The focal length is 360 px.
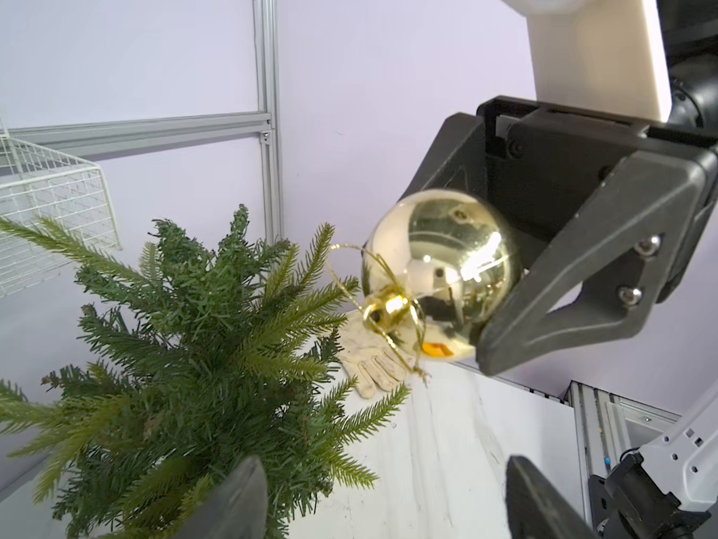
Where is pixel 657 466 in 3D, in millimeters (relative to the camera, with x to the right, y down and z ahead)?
(330, 203, 359)

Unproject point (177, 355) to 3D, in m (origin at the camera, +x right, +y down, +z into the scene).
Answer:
(-0.146, 0.066, 0.304)

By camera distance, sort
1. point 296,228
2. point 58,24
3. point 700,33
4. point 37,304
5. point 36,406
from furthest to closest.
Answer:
point 296,228 → point 37,304 → point 58,24 → point 36,406 → point 700,33

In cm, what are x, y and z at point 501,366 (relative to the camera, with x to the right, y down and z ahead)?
(4.5, 2.8, 10.7)

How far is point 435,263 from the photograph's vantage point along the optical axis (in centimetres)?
10.5

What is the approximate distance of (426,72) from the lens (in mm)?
627

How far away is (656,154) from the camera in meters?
0.10

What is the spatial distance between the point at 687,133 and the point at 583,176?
0.106ft

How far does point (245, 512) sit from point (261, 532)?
1.6cm

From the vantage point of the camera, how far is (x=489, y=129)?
16.8cm

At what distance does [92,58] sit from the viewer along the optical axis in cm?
47.6

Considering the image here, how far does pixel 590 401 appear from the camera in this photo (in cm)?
66.5

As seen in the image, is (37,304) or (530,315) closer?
(530,315)

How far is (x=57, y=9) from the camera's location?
435mm

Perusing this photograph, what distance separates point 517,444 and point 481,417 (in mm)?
70

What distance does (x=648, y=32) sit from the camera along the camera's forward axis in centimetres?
10.2

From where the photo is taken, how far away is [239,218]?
0.989ft

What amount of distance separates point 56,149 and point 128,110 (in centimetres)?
11.7

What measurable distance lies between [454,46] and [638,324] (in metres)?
0.60

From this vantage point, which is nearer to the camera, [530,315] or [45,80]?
[530,315]

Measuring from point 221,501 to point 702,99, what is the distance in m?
0.24

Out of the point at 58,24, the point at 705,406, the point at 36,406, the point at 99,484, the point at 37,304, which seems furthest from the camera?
the point at 37,304

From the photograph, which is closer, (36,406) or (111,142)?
(36,406)
